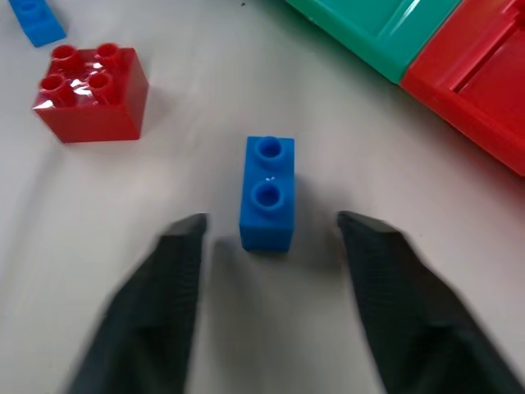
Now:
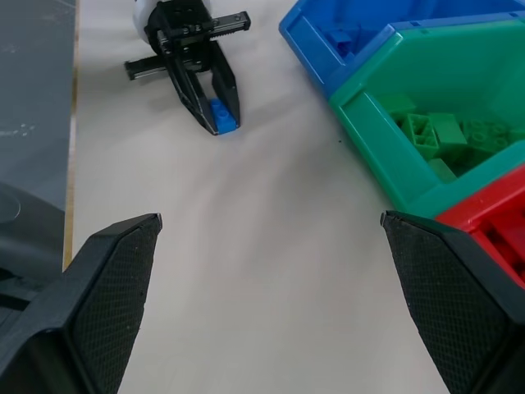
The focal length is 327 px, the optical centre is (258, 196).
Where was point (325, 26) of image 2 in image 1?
out of view
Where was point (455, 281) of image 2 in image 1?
on the gripper
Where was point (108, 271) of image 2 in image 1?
on the gripper
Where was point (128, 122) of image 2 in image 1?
out of view
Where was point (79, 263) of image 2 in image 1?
on the gripper
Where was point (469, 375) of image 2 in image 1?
on the gripper
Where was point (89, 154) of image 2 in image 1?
out of view
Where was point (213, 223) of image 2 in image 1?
[80, 185]
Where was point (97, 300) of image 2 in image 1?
on the gripper
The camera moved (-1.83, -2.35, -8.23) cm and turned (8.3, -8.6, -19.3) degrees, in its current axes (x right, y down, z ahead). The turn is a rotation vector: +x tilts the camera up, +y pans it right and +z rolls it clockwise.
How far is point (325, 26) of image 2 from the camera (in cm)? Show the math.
Match in image 1: out of view, so can't triangulate
Estimated depth ≈ 32.1 cm
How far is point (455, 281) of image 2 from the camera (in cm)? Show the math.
Match in image 1: it moves with the camera, so can't triangulate
Estimated depth ≈ 6.8 cm
